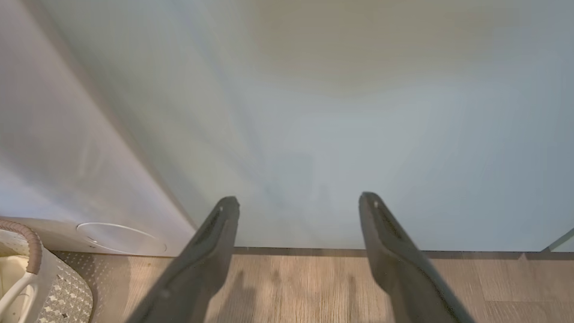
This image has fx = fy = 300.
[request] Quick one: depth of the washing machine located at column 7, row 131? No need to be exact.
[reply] 0.22 m
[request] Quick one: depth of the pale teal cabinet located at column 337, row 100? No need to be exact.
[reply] 0.18 m
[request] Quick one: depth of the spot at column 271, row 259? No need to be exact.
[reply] 0.45 m
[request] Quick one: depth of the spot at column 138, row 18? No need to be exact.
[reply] 0.15 m
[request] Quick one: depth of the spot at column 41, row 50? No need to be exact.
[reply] 0.16 m
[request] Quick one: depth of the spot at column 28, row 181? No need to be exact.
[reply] 0.27 m
